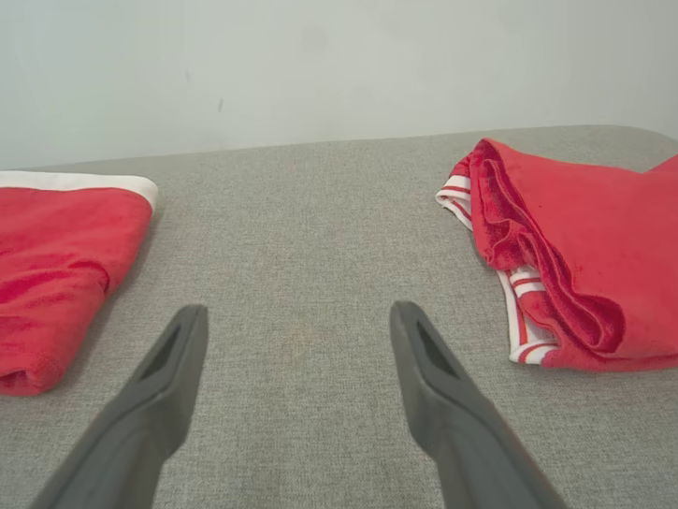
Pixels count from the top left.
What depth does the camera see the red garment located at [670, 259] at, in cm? 22.5
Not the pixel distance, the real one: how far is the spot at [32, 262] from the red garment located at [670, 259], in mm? 329
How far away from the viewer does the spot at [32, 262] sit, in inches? 9.5
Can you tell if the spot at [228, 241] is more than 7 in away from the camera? Yes.
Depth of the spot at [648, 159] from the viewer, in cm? 40.9
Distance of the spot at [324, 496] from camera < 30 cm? Yes.
